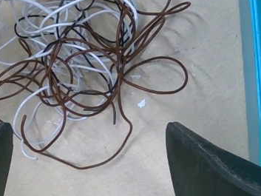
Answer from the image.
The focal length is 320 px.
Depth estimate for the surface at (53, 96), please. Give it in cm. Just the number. 26.7
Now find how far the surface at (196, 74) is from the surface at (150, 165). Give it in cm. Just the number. 7.7
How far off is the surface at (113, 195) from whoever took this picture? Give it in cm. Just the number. 25.5
